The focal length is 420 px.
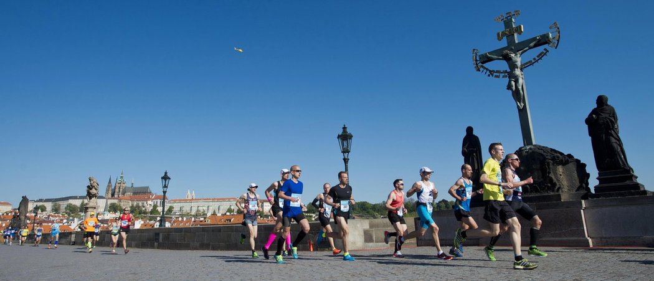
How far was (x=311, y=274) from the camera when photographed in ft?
19.2

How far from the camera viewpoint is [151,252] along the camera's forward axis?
14.2 meters

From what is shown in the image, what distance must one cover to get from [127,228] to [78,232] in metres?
13.7

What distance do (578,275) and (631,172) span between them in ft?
17.6

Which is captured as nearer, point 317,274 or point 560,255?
point 317,274

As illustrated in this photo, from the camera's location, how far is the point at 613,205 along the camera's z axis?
27.6 ft

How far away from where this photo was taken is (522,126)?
1185cm

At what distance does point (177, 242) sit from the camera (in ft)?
53.8

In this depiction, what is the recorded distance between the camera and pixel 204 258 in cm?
973

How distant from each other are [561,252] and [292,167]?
5.12 meters

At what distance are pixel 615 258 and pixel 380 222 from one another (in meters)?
6.34

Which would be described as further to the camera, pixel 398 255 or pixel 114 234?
pixel 114 234

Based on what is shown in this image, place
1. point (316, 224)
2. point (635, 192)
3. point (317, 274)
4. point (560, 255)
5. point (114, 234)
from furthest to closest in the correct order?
point (114, 234)
point (316, 224)
point (635, 192)
point (560, 255)
point (317, 274)

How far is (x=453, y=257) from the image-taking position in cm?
763

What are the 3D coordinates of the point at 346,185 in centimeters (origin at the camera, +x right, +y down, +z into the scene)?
(38, 88, 832)

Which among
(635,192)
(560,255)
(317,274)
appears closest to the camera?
(317,274)

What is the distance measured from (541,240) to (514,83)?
15.6ft

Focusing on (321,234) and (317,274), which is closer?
(317,274)

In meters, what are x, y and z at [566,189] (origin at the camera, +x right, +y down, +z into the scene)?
(5.41, 1.10, 9.59)

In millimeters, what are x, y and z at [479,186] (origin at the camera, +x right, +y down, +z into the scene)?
(4018, 1211, 11156)

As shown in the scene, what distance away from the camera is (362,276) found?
17.9ft

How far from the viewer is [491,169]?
6.27 metres

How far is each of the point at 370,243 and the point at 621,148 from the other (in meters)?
6.35
